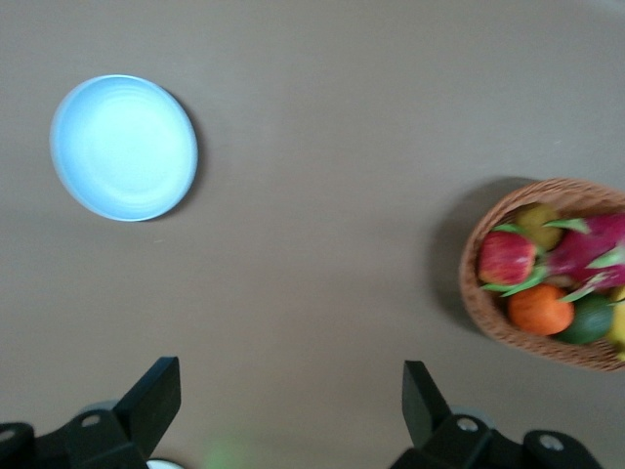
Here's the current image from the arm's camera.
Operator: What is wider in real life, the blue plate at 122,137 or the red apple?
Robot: blue plate
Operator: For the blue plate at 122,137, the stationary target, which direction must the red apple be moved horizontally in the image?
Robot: left
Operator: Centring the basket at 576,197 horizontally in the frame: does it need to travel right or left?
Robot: left
